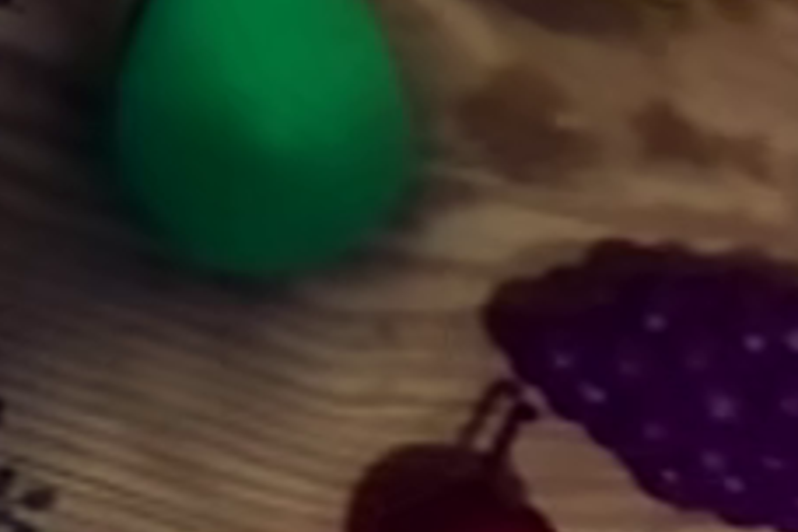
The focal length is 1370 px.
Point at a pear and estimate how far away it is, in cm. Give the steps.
Location: (264, 124)
Edge pixels: (115, 154), (366, 0)
Apparent size = √((366 − 115)² + (154 − 0)²) = 294 px
Real size ≈ 5.9 cm
Distance = focal length × real size / apparent size = 1370 × 5.9 / 294 = 27.5 cm
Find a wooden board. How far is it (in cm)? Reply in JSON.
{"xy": [141, 411], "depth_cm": 30.9}
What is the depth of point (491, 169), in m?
0.325
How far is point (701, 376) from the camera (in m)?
0.301
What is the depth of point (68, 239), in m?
0.299
